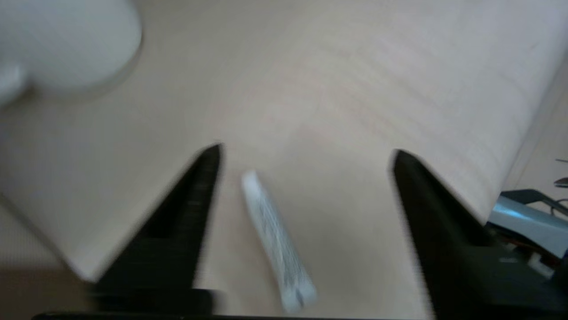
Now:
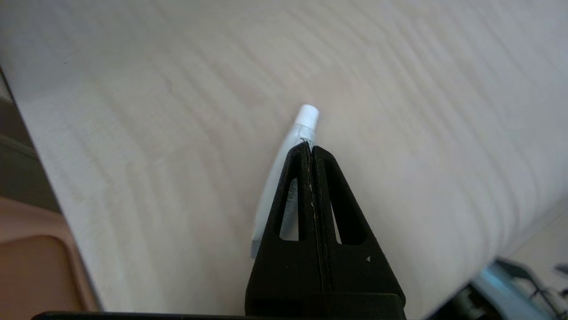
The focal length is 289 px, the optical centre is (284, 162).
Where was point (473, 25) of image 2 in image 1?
[389, 39]
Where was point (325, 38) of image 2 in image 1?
[283, 103]
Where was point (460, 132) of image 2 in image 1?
[415, 131]
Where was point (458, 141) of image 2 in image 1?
[416, 138]
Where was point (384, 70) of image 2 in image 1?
[337, 108]
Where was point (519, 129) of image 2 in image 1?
[457, 107]
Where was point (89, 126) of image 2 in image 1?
hidden
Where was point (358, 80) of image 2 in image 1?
[322, 125]
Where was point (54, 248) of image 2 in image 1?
out of view
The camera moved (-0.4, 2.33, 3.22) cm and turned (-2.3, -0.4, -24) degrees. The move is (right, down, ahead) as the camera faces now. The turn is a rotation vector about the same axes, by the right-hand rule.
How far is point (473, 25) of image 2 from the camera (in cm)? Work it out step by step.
Match in image 1: (389, 39)
Lens distortion: small
Without the rotation = (389, 39) rotated by (2.3, 0.4, 24) degrees = (437, 80)
Disparity in y = 80 - 25 = 55 px
Pixels from centre = 80 - 162 = -82 px
Depth = (focal length * move down - pixels from centre * move ahead) / disparity = (289 * 2.33 - (-82) * 3.22) / 55 = (673.37 - (-264.04)) / 55 = 937.41 / 55 = 17.0 cm
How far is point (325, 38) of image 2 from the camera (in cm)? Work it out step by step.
Match in image 1: (283, 103)
Lens distortion: small
Without the rotation = (283, 103) rotated by (2.3, 0.4, 24) degrees = (312, 96)
Disparity in y = 96 - 38 = 58 px
Pixels from centre = 96 - 162 = -66 px
Depth = (focal length * move down - pixels from centre * move ahead) / disparity = (289 * 2.33 - (-66) * 3.22) / 58 = (673.37 - (-212.52)) / 58 = 885.89 / 58 = 15.3 cm
